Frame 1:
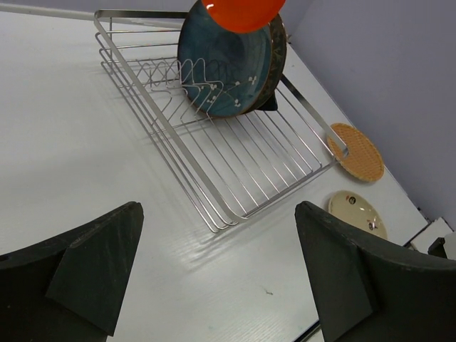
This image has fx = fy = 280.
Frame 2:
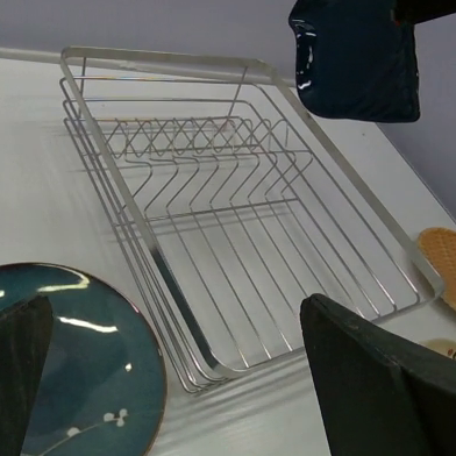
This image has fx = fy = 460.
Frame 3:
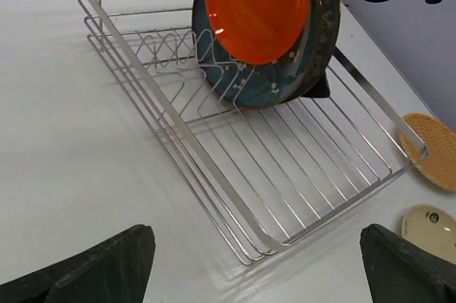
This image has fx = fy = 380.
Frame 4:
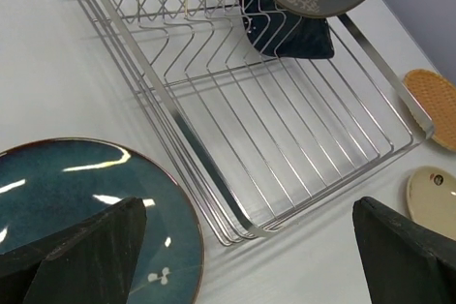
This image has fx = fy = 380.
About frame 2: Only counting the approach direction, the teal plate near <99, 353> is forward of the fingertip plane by 10.5 centimeters.
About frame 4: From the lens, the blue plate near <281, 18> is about 51.2 centimeters away.
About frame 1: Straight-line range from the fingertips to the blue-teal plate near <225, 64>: 40.5 centimeters.
